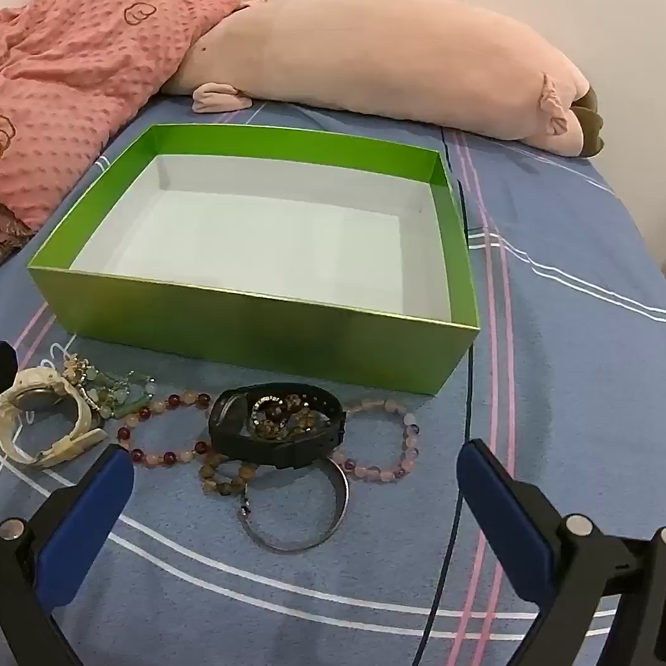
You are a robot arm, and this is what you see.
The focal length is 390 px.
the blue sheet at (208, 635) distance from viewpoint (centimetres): 15.4
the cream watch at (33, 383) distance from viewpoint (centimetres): 19.5
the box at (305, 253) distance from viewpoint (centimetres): 31.9
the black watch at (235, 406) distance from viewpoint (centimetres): 21.0
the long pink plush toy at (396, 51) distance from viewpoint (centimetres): 40.5
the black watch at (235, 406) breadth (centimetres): 7.1
